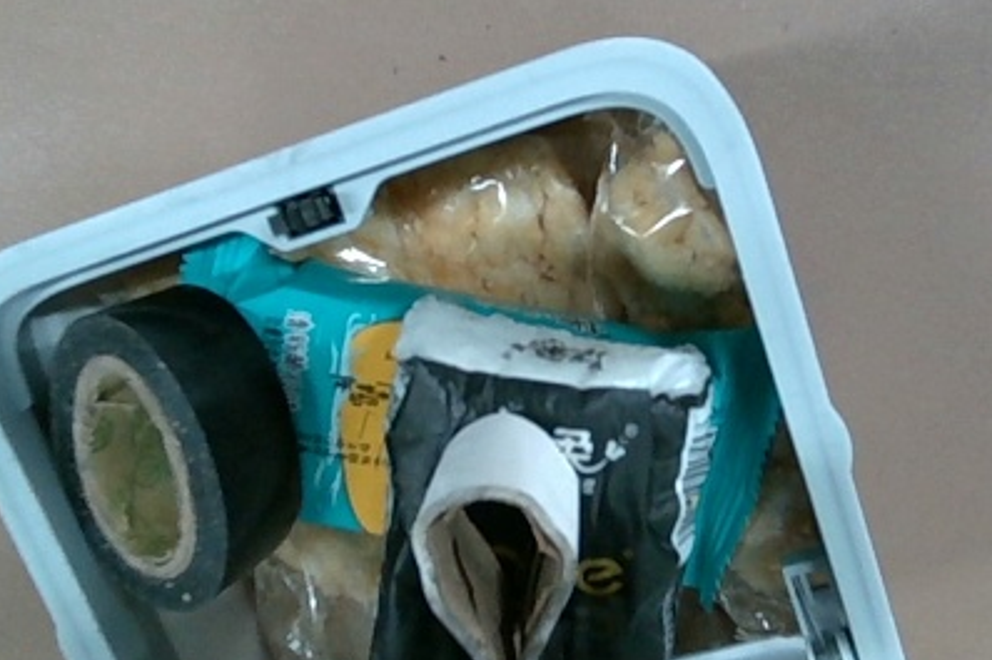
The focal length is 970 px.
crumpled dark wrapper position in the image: 634,514
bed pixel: not in this picture
